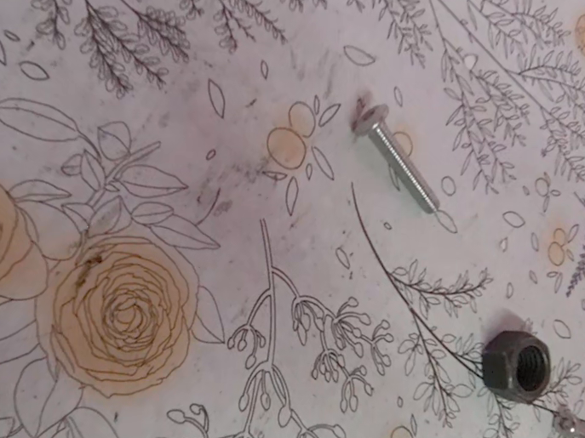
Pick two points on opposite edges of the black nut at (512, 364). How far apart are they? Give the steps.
Actual size ≈ 2.5 cm
Edges: (482, 358), (549, 373)
Size in pixels = sqrt((549 - 482)^2 + (373 - 358)^2) = 69 px
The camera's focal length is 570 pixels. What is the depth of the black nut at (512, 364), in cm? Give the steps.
Depth = focal length * actual size / size in pixels = 570 * 2.5 / 69 = 20.7 cm
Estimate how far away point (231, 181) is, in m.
0.161
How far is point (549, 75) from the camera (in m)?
0.215
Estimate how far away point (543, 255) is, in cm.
21.2
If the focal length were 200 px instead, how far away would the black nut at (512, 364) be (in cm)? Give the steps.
Depth = focal length * actual size / size in pixels = 200 * 2.5 / 69 = 7.2 cm
